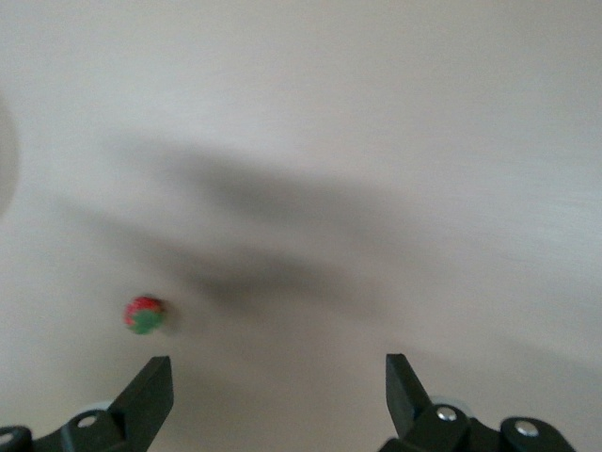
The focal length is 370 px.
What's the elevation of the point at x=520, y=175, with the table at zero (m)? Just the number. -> 0.000
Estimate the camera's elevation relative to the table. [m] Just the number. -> 0.275
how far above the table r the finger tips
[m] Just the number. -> 0.126
